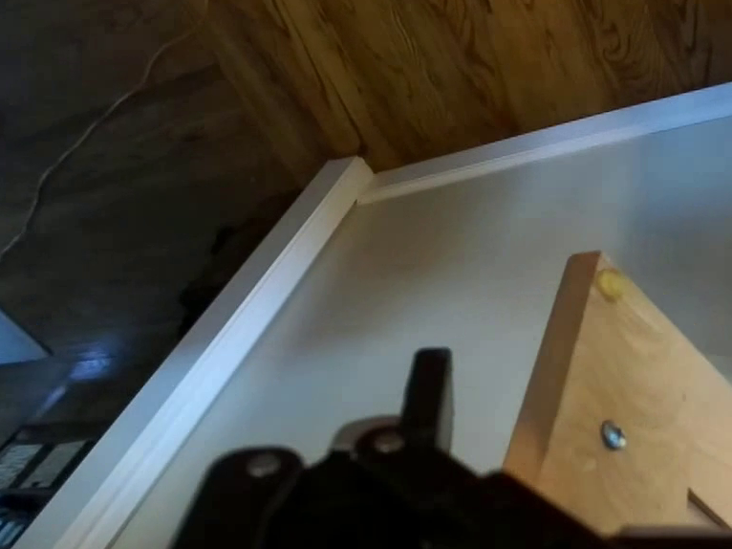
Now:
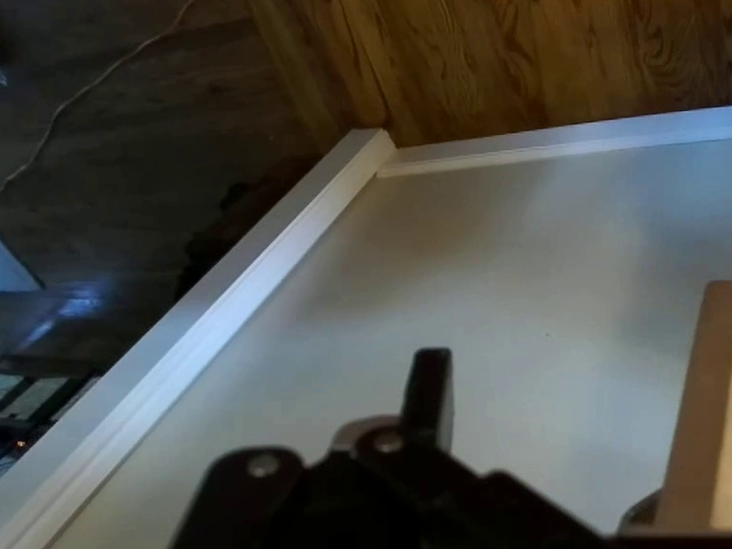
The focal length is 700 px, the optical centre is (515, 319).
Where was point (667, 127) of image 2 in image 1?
[635, 119]
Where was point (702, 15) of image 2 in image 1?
[654, 5]
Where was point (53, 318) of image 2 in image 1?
[64, 382]
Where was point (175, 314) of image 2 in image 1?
[171, 362]
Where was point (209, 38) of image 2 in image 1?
[179, 89]
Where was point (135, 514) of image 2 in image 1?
out of view
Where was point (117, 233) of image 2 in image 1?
[115, 291]
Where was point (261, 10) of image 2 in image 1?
[225, 55]
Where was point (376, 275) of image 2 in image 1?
[364, 301]
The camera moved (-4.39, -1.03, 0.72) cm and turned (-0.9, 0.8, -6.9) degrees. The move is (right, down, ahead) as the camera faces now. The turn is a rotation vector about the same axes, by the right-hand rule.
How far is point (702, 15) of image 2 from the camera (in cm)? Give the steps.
Same point in image 1: (654, 5)
Lens distortion: small
With the camera's turn undone = (654, 5) rotated by (0.9, -0.8, 6.9) degrees = (682, 11)
Disparity in x = 682 - 702 = -20 px
Pixels from centre = 682 - 515 = 167 px
Depth = (focal length · move right - pixels from centre · move ahead) / disparity = (700 · (-4.39) - 167 · 0.72) / (-20) = (-3073 - 120.24) / (-20) = -3193.24 / (-20) = 159.7 cm
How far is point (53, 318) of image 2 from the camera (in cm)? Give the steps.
Same point in image 1: (64, 382)
Lens distortion: small
With the camera's turn undone = (64, 382) rotated by (0.9, -0.8, 6.9) degrees = (47, 316)
Disparity in x = 47 - 53 = -6 px, too small to triangulate
Depth ≈ 378.1 cm
